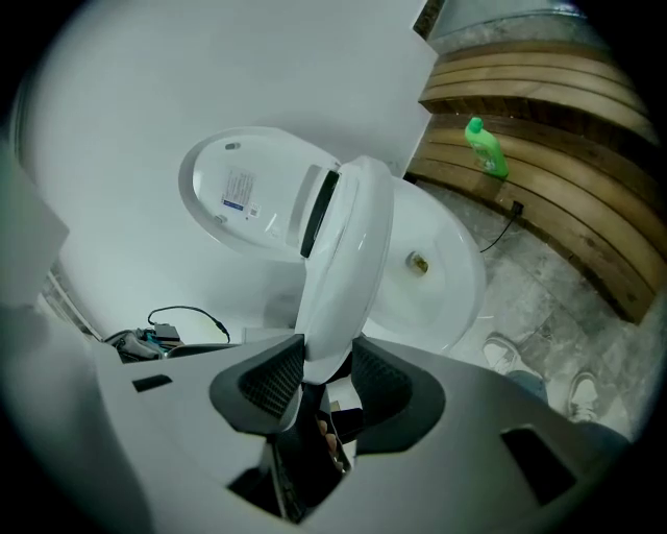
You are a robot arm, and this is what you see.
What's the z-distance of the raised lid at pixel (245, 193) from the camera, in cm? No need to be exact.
48 cm

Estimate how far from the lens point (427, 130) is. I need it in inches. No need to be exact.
21 in

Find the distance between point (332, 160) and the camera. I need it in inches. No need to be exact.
17 in

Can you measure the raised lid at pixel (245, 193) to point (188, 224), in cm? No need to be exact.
32 cm

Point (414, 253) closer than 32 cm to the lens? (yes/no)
No

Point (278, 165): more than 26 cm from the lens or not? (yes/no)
Yes

